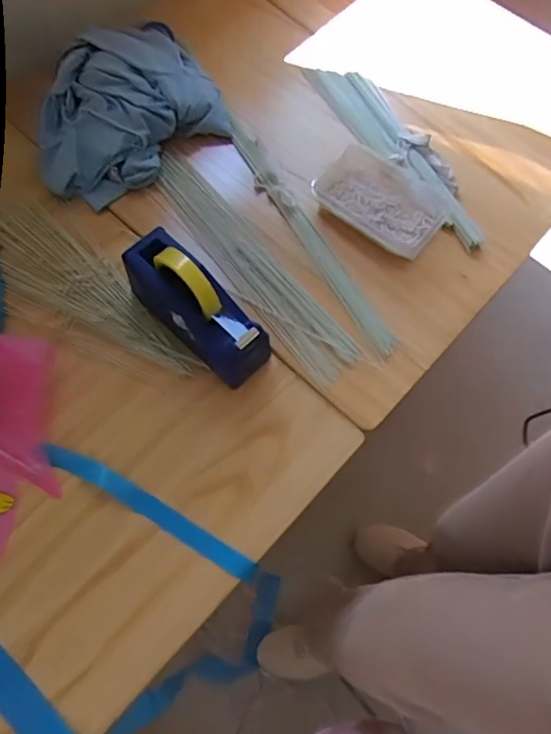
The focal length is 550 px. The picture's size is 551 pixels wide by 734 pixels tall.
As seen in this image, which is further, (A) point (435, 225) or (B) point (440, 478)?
(B) point (440, 478)

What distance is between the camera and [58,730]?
570mm

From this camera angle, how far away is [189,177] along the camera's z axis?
822 mm

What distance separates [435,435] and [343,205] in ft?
2.01

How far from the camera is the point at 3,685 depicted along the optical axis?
0.58m

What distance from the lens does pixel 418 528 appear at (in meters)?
1.16

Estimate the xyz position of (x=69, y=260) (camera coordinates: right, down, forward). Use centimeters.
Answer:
(-28.4, -14.7, 75.9)

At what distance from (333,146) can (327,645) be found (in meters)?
0.86

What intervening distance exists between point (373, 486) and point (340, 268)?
0.57 m

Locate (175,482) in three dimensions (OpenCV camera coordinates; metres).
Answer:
(-0.121, 0.141, 0.669)

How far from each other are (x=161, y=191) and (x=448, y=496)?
0.84 metres

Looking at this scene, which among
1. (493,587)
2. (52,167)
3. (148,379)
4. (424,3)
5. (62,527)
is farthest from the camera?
(424,3)

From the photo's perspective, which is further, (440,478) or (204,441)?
(440,478)

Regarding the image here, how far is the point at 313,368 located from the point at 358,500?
53.8cm

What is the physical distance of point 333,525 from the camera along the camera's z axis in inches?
45.15

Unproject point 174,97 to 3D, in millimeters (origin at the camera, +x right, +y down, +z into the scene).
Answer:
(-148, -394, 807)

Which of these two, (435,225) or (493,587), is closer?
(493,587)

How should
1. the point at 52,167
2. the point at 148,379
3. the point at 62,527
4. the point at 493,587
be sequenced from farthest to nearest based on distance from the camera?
the point at 52,167
the point at 148,379
the point at 62,527
the point at 493,587

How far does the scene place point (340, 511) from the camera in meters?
1.16

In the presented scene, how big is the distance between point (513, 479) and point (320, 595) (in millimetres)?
621

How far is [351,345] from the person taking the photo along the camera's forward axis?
2.396ft

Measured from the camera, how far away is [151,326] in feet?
2.38

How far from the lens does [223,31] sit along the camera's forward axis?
927 mm
